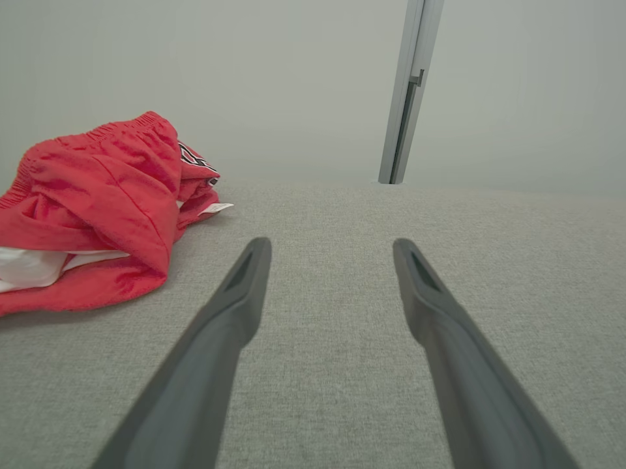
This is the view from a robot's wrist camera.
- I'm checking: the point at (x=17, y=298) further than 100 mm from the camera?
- Yes
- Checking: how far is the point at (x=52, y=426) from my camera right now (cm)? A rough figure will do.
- Around 18 cm
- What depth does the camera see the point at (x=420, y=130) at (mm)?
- Around 708 mm
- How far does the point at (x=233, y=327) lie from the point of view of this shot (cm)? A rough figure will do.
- Around 8 cm
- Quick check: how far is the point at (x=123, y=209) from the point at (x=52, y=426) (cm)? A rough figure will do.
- Around 14 cm
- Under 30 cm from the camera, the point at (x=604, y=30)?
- No
